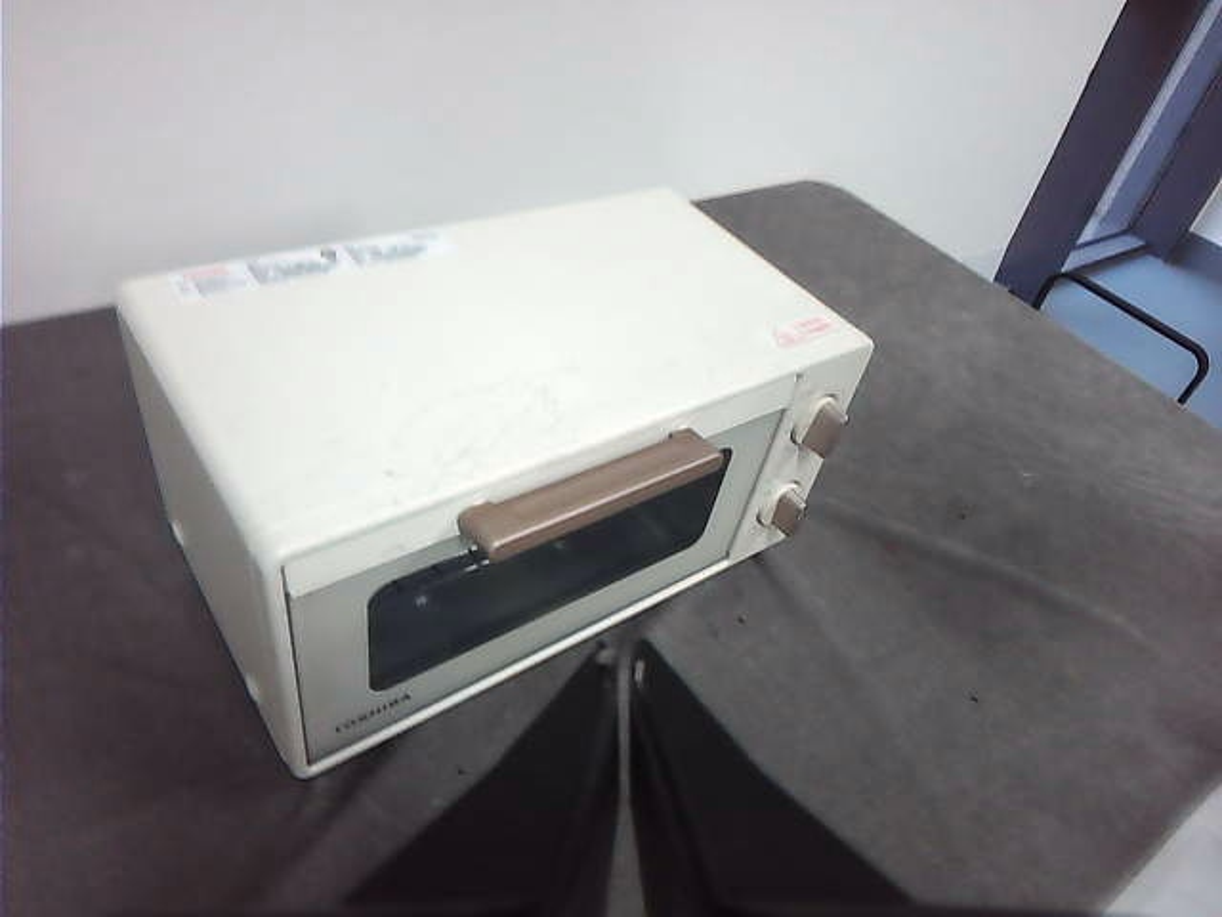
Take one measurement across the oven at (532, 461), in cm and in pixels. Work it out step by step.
Real size ≈ 27.0 cm
Edge pixels: (418, 232), (614, 625)
Size in the image = √((614 − 418)² + (625 − 232)²) = 439 px
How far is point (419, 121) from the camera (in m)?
0.782
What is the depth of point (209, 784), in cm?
46.0
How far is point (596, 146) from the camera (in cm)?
92.3
